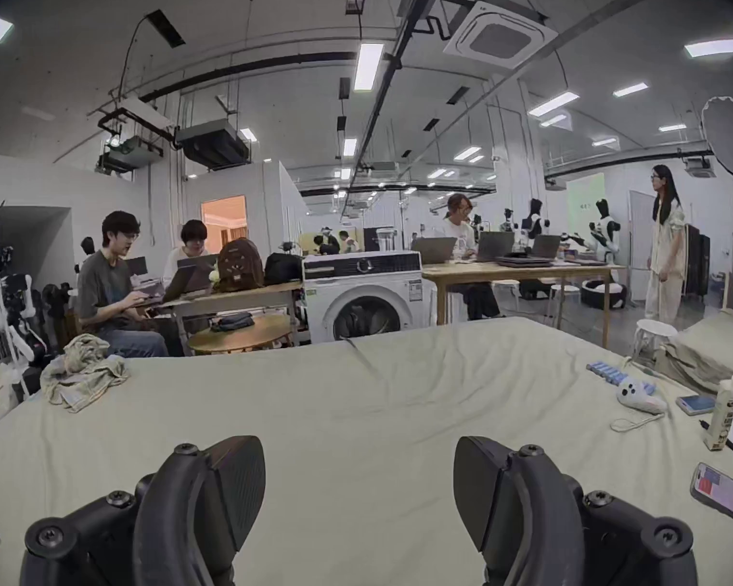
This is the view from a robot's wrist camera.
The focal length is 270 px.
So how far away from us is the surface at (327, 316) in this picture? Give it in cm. Somewhere near 131.6 cm.
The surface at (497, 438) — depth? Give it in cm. Its depth is about 36.9 cm.
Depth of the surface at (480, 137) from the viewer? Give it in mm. Looks like 6162 mm.
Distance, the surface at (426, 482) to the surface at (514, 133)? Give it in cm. I get 731.2 cm.
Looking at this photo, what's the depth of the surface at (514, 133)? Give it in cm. It's about 525.3 cm away.
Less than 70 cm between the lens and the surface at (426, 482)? yep
